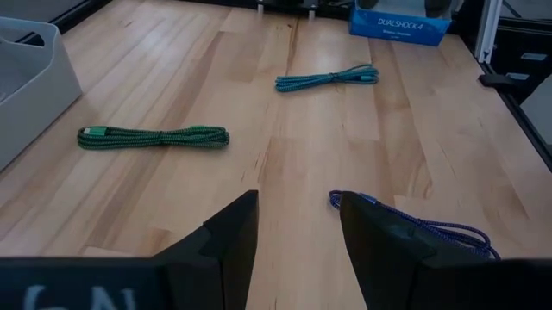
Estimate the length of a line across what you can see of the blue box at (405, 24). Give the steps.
Actual span: about 18.1 cm
Endpoints: (351, 16), (446, 31)
Span in pixels = sqrt((446 - 351)^2 + (31 - 16)^2) = 96 px
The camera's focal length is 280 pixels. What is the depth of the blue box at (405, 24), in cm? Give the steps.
Distance from the camera = focal length * actual span / span in pixels = 280 * 18.1 / 96 = 52.8 cm
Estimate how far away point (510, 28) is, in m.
0.560
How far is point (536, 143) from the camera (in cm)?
36.7
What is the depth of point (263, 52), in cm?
48.2
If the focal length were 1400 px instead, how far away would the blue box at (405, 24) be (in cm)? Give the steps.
Distance from the camera = focal length * actual span / span in pixels = 1400 * 18.1 / 96 = 264.0 cm
